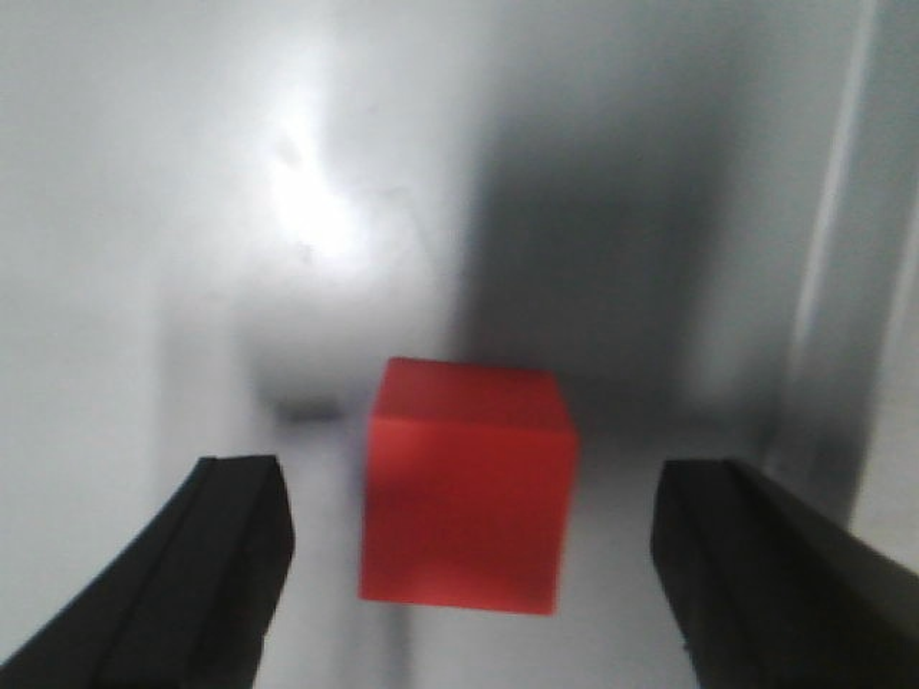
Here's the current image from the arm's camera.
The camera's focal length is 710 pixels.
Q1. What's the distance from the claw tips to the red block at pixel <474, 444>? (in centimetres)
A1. 0.9 cm

